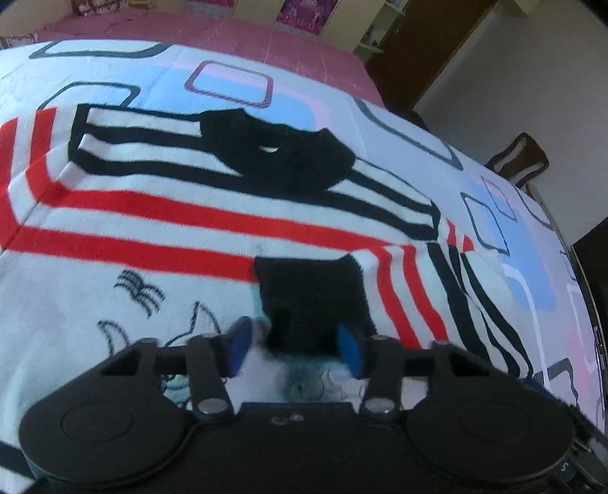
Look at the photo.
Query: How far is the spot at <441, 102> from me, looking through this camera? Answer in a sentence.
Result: Measured from the camera, the spot at <441, 102> is 2.61 m away.
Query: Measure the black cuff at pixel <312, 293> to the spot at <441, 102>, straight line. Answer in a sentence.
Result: The actual distance between the black cuff at pixel <312, 293> and the spot at <441, 102> is close to 3.47 m.
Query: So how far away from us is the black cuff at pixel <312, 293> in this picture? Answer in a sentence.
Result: The image puts the black cuff at pixel <312, 293> at a depth of 0.16 m.
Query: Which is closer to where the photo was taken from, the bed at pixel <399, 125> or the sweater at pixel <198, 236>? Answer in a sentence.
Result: In the depth comparison of the bed at pixel <399, 125> and the sweater at pixel <198, 236>, the closer one is the sweater.
